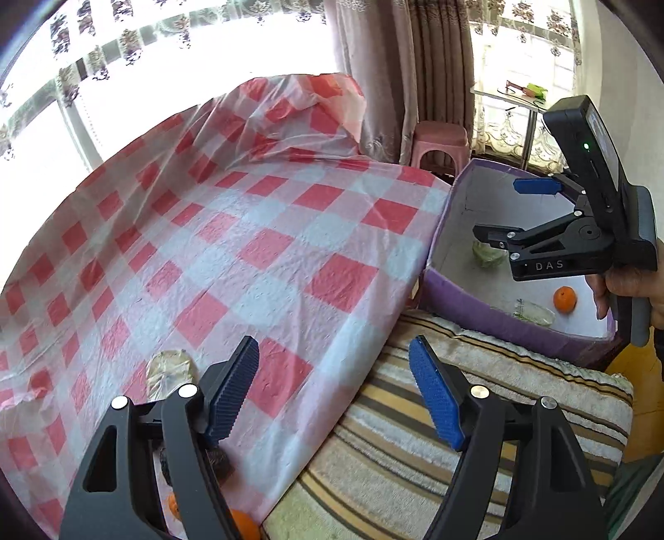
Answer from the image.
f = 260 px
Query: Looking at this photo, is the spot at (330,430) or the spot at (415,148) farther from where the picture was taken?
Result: The spot at (415,148) sits farther back.
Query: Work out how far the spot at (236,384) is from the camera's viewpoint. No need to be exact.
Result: Roughly 9 cm from the viewpoint.
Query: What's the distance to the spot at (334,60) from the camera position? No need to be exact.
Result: Approximately 81 cm.
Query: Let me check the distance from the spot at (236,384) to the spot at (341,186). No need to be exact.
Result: approx 33 cm
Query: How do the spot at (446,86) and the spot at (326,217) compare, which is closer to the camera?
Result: The spot at (326,217), it seems.
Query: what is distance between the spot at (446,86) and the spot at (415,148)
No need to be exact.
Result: Straight line: 56 cm.
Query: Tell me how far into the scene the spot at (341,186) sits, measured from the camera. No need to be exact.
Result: About 36 cm.
